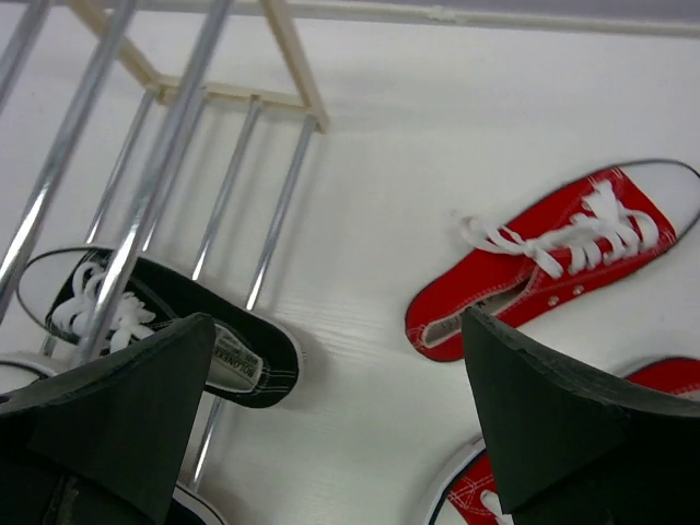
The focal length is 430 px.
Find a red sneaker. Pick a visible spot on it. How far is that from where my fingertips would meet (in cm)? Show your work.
Where the fingertips would meet: pixel (336, 321), depth ≈ 14.9 cm
Red sneaker: pixel (614, 219), depth ≈ 31.2 cm
Forward = object depth − fingertip depth = 31.2 − 14.9 = 16.3 cm
Right of the fingertips ≈ 19.6 cm
Down from the fingertips ≈ -5.3 cm
Straight-line distance = √(forward² + right² + down²) = √(16.3² + 19.6² + (-5.3)²) = 26.0 cm
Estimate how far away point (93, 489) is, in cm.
8.1
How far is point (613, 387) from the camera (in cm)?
8.1
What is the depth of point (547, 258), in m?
0.298
